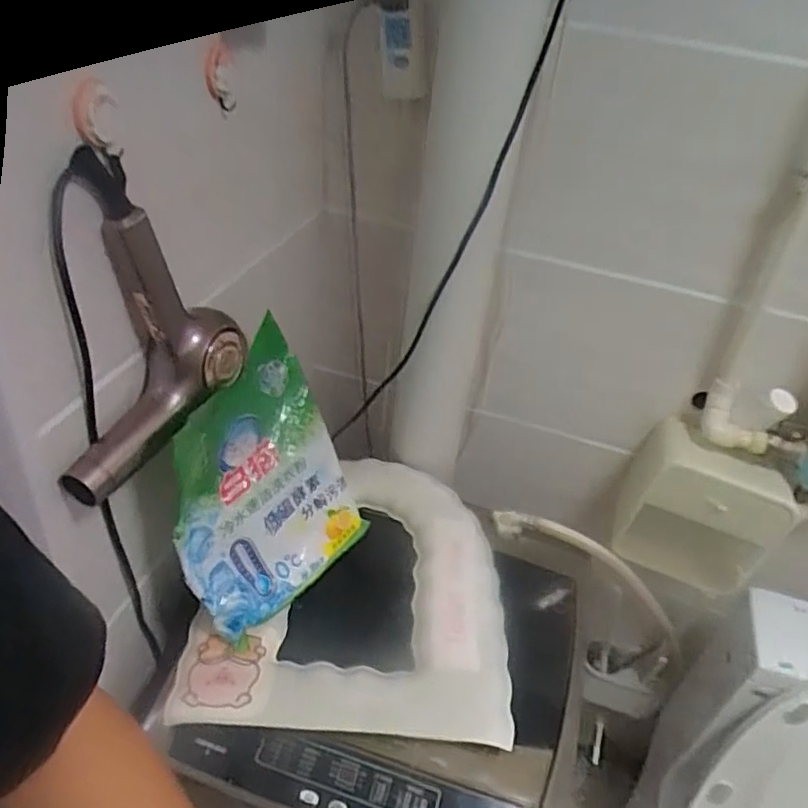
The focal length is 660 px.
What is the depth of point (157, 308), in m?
0.525
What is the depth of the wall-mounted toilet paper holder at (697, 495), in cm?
98.7
